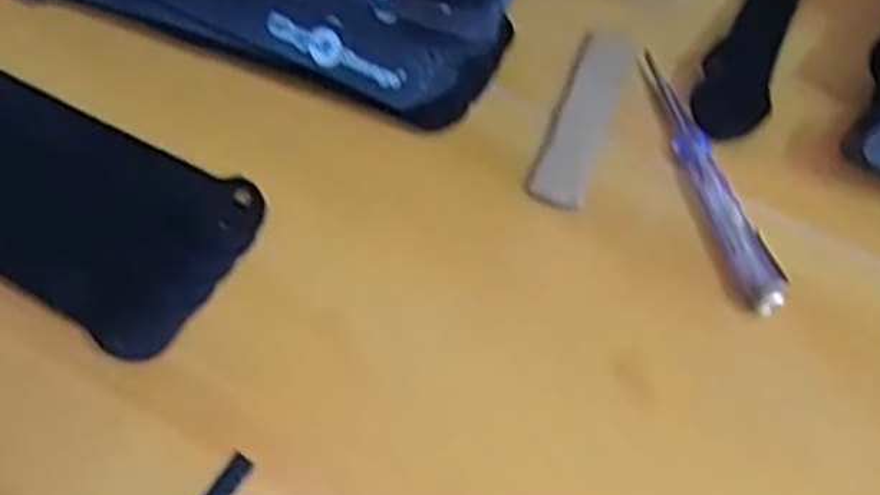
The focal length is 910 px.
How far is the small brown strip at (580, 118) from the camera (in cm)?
35.7
